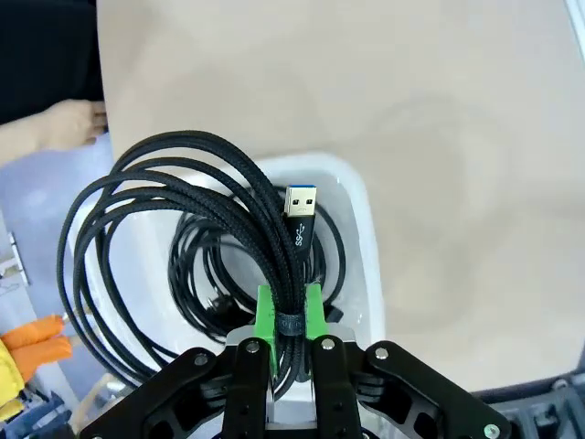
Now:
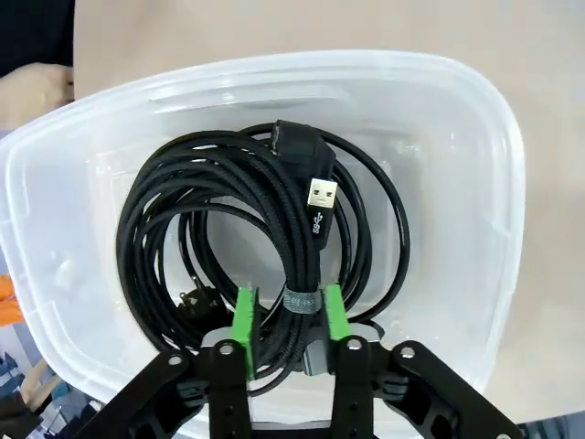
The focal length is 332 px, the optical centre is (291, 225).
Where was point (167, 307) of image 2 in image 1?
[199, 310]
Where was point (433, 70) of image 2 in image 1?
[308, 165]
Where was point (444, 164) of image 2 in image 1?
[370, 196]
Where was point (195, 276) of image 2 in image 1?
[216, 287]
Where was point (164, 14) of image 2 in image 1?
[173, 111]
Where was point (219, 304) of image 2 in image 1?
[234, 304]
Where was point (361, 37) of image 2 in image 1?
[302, 118]
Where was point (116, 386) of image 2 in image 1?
hidden
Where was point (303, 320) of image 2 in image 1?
moved
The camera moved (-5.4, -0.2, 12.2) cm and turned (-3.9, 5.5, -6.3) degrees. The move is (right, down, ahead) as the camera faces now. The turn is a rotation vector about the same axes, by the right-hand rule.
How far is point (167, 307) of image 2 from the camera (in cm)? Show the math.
Match in image 1: (199, 310)
Lens distortion: too large to triangulate
Depth ≈ 22.3 cm
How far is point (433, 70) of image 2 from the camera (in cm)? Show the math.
Match in image 1: (308, 165)
Lens distortion: too large to triangulate
Depth ≈ 9.9 cm
